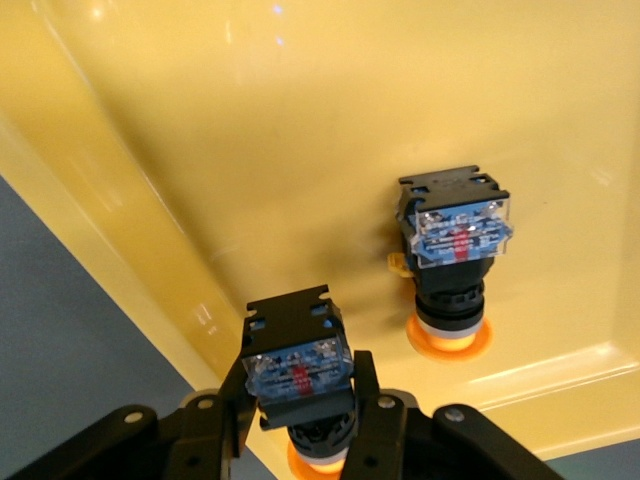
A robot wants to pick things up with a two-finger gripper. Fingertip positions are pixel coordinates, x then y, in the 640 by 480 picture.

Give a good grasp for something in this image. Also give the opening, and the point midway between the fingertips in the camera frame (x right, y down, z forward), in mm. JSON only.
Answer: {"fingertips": [[366, 268], [499, 258]], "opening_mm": 60, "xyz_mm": [49, 10, 170]}

